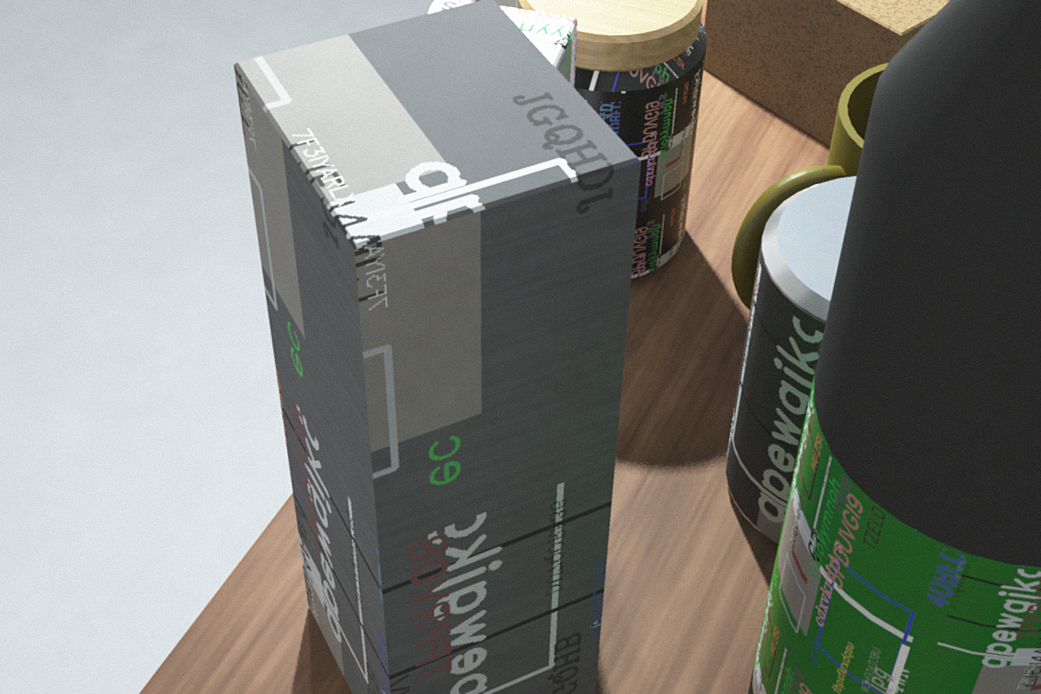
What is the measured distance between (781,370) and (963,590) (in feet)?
0.481

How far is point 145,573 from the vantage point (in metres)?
1.404

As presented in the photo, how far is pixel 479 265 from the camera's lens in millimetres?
323

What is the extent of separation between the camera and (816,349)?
0.447 m

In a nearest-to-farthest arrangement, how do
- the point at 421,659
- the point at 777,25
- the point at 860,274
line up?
the point at 860,274
the point at 421,659
the point at 777,25

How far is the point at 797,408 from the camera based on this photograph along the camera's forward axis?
46.6 centimetres

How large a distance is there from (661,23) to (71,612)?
1015mm

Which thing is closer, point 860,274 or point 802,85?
point 860,274

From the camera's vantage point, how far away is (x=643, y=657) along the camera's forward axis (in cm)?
48.2

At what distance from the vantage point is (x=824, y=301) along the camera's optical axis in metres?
0.439

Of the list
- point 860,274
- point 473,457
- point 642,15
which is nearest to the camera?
point 860,274

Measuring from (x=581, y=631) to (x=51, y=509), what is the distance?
1120 mm

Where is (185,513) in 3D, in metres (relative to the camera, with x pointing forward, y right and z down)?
(1.455, -0.318, 0.158)

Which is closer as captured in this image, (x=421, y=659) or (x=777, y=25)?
(x=421, y=659)

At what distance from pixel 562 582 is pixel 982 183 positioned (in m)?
0.189

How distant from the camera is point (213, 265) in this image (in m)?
1.710

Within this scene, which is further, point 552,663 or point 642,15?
point 642,15

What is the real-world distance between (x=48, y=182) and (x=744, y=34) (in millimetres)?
1307

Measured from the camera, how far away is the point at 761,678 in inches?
16.28

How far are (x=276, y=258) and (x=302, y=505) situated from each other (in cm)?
10.0

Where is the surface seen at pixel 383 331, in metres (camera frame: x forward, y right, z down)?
(0.323, -0.029, -0.003)

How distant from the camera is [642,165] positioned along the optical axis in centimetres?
56.2

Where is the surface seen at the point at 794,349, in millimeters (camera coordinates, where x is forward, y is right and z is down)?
(454, 81, 1)
